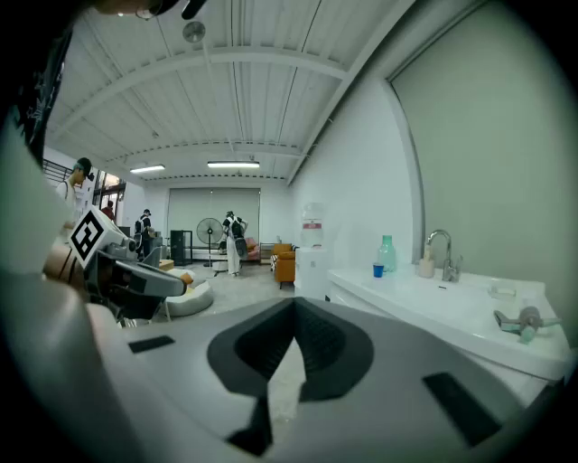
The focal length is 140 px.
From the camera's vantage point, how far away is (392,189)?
2.882 ft

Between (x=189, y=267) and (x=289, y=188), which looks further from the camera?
(x=289, y=188)

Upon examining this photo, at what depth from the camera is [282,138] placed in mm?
2546

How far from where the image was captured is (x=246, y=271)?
3.413 m

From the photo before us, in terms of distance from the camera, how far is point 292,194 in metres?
4.581

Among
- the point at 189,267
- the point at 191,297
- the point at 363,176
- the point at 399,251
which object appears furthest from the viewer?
the point at 189,267

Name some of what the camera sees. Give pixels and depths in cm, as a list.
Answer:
- blue cup (377, 269): 69.8 cm
- bottle (387, 252): 77.7 cm

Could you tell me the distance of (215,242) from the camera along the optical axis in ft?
12.976

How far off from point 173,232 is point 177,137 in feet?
8.911

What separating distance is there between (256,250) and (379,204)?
3.893m

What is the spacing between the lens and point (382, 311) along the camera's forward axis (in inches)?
16.30

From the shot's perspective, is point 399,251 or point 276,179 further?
point 276,179

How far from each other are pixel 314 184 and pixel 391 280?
2.258 m

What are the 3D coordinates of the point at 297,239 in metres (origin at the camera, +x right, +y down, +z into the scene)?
(0.155, 0.262, 3.779)

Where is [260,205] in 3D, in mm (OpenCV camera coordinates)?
(-1063, -813, 4514)

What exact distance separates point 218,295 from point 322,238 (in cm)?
191.3

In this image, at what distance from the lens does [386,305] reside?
38.4 cm

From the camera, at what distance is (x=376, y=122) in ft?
3.089
